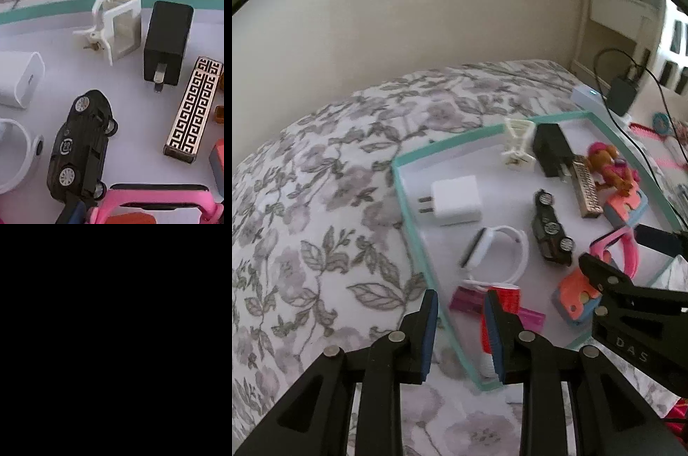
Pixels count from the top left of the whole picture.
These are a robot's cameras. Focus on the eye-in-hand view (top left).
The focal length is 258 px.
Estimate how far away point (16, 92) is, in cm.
15.9
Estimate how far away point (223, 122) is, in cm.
17.0
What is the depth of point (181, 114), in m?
0.163
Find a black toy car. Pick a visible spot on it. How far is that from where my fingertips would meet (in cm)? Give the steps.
Where the fingertips would meet: at (150, 206), depth ≈ 12.9 cm
Black toy car: at (83, 143), depth ≈ 14.0 cm
Forward = object depth - fingertip depth = 14.0 - 12.9 = 1.1 cm
Right of the fingertips ≈ -3.7 cm
Down from the fingertips ≈ -3.2 cm
Total distance = √(forward² + right² + down²) = √(1.1² + (-3.7)² + (-3.2)²) = 5.0 cm
